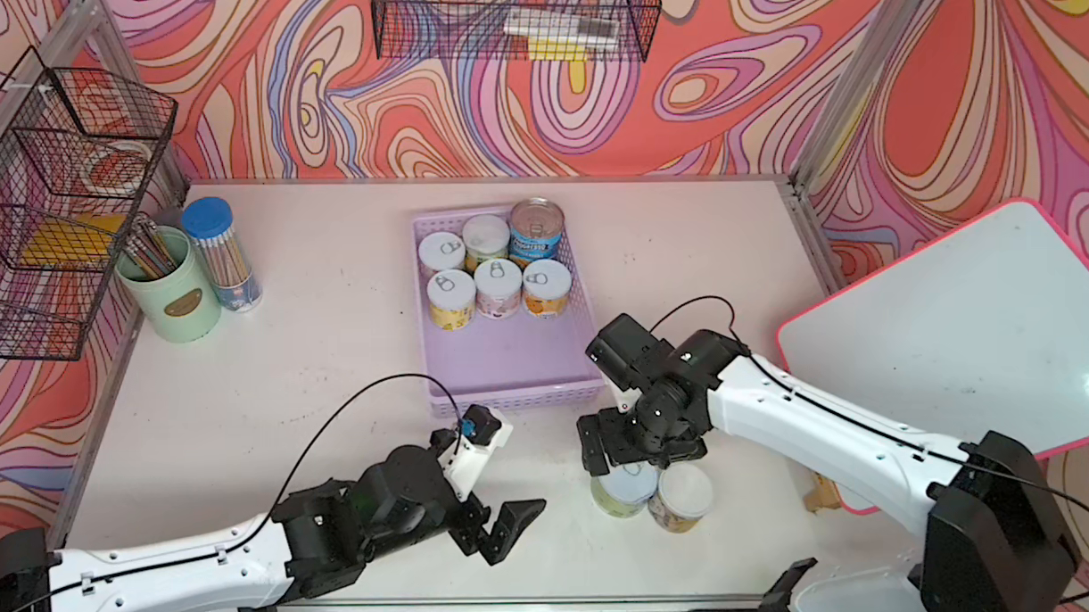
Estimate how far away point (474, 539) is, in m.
0.663
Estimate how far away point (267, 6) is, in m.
0.998
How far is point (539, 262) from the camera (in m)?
1.028
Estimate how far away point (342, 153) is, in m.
1.215
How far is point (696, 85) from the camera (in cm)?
111.9
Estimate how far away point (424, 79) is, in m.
1.100
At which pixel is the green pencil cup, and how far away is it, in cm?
(159, 269), 93.7 cm
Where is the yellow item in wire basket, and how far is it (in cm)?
(81, 240), 72.5 cm
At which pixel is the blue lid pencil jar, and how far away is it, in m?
(209, 224), 0.901 m
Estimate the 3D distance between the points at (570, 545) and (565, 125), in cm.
69.5
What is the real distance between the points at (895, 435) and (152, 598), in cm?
55.8
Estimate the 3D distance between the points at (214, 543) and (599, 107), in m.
0.899
